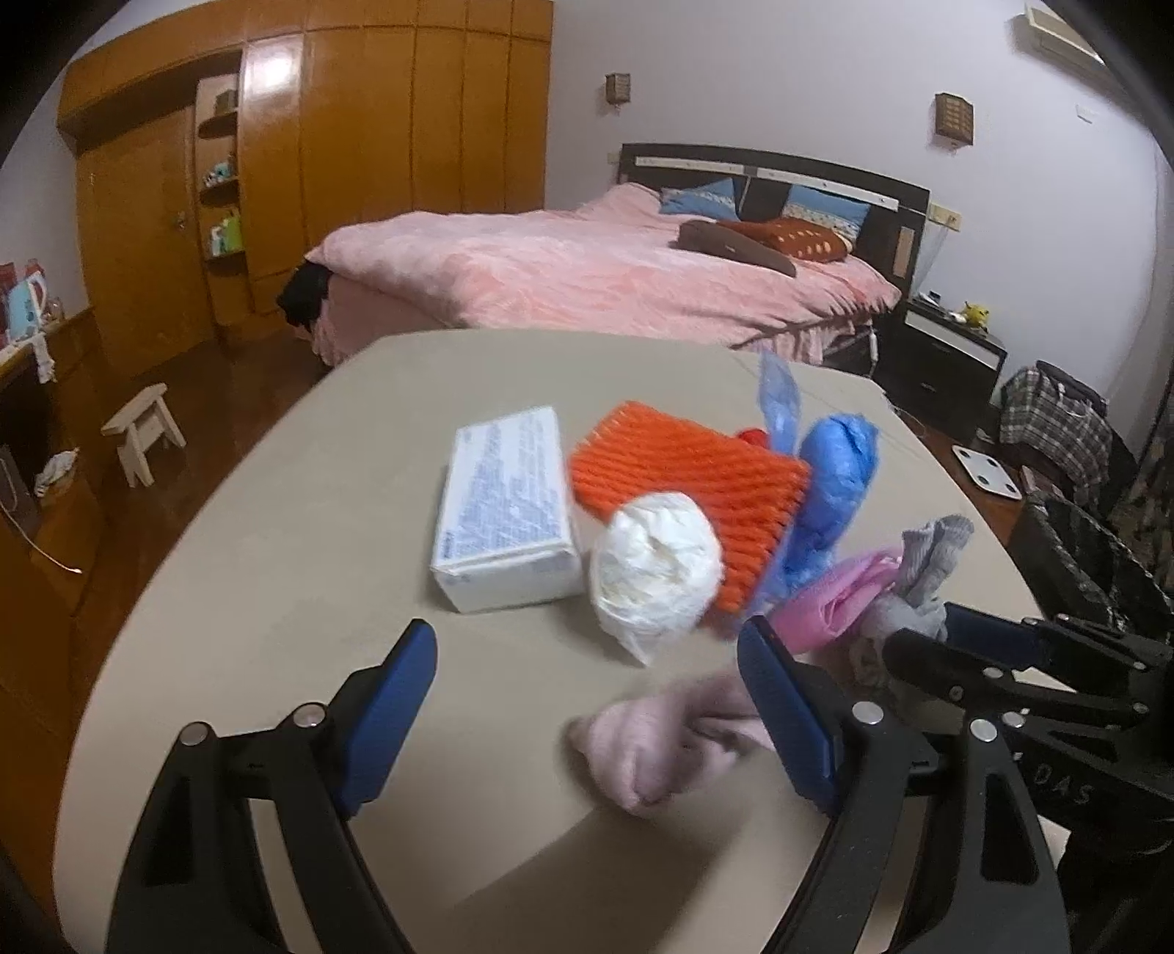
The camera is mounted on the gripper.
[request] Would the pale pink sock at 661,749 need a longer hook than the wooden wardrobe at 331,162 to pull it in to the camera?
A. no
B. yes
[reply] A
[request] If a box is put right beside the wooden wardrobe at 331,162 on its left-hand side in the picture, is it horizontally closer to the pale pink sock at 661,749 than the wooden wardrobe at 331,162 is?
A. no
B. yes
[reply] A
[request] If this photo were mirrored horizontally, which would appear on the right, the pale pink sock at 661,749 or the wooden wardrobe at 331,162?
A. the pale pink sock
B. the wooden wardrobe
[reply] B
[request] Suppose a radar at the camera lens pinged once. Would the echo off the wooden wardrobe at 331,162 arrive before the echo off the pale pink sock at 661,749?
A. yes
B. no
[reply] B
